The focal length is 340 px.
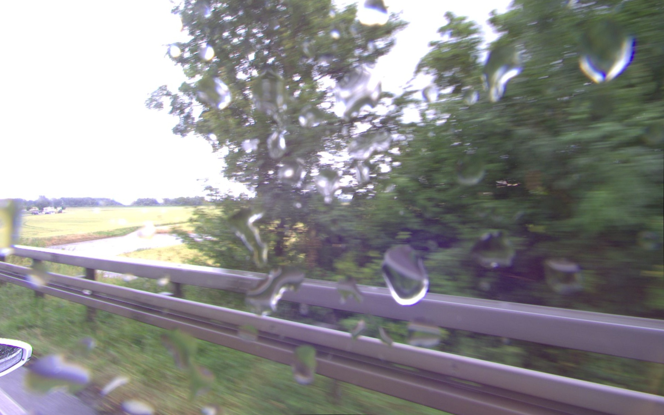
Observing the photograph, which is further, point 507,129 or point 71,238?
point 71,238

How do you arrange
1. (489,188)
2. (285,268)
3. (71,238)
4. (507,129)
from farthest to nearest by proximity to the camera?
(71,238), (285,268), (489,188), (507,129)

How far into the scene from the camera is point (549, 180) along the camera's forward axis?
3736 mm

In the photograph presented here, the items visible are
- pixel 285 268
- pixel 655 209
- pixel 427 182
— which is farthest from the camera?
pixel 285 268

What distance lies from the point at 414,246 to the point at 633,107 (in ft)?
11.0

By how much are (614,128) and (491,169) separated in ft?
4.61

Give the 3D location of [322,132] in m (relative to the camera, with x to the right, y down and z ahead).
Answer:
(-0.15, -1.26, 5.48)

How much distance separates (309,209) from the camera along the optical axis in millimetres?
5260

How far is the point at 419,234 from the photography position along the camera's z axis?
523 cm

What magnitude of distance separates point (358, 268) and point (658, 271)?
11.0 ft

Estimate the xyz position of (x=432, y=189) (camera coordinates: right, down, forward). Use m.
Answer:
(1.71, -0.40, 5.81)

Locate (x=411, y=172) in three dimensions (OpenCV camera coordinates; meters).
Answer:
(1.17, -0.60, 5.04)

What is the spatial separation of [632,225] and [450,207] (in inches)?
81.2

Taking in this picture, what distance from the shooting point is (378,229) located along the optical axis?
501 centimetres

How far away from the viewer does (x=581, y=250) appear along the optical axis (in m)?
3.67

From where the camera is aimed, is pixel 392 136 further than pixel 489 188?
Yes

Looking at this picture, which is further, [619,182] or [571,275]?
[571,275]

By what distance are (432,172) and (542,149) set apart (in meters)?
2.11

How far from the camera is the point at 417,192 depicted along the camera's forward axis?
4814 millimetres

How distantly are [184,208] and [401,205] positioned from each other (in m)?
3.25

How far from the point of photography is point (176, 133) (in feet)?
32.9

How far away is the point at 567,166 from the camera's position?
12.0 feet

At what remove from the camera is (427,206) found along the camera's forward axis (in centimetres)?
487
